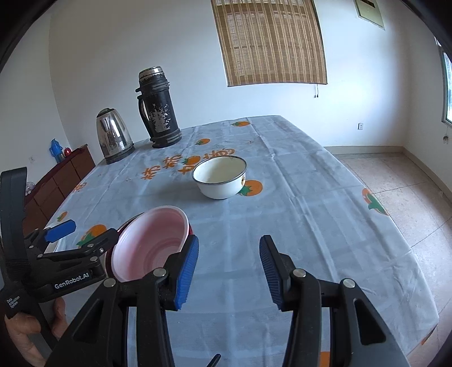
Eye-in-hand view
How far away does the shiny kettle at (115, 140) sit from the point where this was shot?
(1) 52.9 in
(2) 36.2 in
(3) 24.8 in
3
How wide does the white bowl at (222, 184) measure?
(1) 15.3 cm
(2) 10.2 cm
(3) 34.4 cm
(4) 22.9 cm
2
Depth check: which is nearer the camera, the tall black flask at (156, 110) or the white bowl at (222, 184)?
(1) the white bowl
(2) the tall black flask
1
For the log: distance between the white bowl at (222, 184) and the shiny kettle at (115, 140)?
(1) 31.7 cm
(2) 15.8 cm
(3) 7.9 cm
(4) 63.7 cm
4
